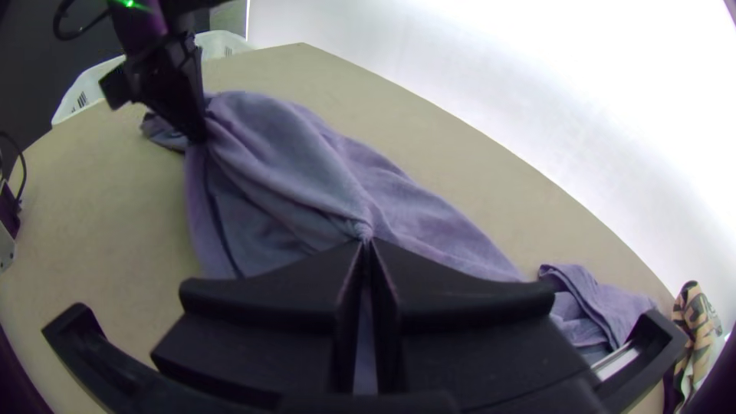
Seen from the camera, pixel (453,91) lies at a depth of 43 cm.
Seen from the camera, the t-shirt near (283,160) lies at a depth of 15 cm.
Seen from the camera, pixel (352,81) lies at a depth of 42 cm.
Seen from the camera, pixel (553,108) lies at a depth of 32 cm.
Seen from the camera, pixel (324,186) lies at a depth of 13 cm.
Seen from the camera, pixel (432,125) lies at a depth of 36 cm.
